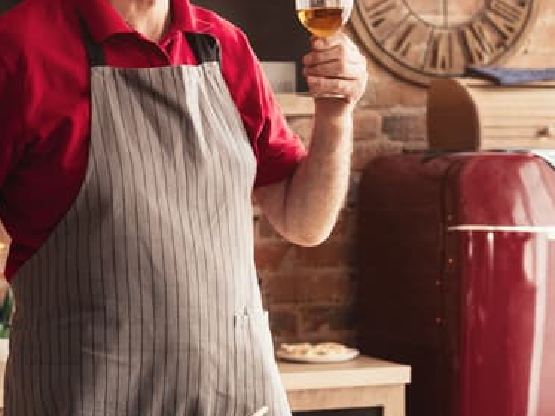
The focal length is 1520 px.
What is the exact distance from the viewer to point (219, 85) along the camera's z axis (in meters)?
2.53

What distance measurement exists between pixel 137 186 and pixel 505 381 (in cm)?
204

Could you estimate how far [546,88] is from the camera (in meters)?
4.48

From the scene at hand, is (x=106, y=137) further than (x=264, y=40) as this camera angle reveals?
No

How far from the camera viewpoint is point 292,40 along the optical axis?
454 centimetres

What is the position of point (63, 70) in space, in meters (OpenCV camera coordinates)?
(-0.33, -0.21, 2.37)

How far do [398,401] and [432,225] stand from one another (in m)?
0.50

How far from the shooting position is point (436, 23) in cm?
480

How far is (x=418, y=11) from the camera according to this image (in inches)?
188

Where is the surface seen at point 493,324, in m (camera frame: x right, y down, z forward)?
(0.59, 0.32, 4.15)

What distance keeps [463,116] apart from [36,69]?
2.24 meters

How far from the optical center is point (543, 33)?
4.93m

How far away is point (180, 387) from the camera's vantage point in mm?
2369

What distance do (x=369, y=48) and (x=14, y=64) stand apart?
2502 mm

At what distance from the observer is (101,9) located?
2432 mm

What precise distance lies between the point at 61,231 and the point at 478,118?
7.11 ft

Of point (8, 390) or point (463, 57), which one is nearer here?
point (8, 390)

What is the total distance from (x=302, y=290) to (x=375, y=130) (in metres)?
0.55

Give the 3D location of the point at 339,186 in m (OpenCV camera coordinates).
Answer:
(0.10, -0.04, 2.52)

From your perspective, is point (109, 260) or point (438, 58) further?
point (438, 58)

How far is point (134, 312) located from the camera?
2376 millimetres
